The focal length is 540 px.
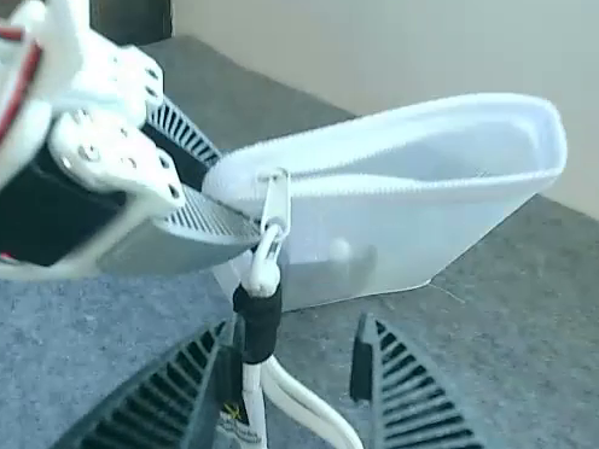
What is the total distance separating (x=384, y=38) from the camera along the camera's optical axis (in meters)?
0.583

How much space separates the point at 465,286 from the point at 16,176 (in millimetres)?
337

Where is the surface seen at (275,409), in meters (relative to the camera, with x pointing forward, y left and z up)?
(0.305, 0.013, -0.104)

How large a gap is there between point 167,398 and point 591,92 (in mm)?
492

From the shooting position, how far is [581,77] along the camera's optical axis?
478mm

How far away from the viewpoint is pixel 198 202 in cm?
17.0

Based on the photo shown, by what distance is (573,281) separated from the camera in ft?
1.366

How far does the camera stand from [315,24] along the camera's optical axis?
2.091 ft

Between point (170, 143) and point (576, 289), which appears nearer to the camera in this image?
point (170, 143)

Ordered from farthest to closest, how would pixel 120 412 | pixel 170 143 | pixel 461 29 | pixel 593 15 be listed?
pixel 461 29
pixel 593 15
pixel 170 143
pixel 120 412

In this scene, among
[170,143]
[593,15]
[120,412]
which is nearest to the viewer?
[120,412]

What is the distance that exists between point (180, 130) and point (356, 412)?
0.663ft

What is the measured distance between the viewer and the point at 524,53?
49.9 cm

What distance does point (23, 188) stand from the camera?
12.5cm

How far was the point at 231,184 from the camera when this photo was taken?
0.195 meters

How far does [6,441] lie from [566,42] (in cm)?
50.2

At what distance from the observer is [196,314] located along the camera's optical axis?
0.352 m

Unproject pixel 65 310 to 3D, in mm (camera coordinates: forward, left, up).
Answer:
(345, 149, -55)

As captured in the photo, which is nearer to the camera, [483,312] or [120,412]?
[120,412]

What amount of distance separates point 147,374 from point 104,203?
5.0 cm

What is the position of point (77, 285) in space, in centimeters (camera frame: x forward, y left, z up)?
(36.4, 14.9, -4.1)

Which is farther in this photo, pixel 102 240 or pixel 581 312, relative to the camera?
pixel 581 312

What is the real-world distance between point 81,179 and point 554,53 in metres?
0.469
